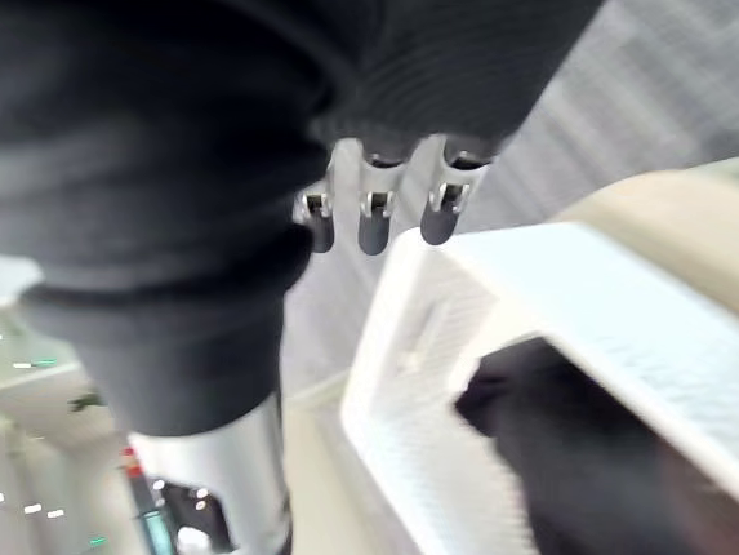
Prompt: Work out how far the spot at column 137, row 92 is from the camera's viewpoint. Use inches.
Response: 1.5

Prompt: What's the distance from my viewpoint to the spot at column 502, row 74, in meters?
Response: 0.070

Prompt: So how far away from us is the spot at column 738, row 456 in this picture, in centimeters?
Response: 12.7

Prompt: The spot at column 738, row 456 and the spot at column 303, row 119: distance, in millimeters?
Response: 164

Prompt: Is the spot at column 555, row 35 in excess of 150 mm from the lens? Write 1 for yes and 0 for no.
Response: 0

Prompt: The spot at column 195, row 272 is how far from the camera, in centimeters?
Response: 5.2

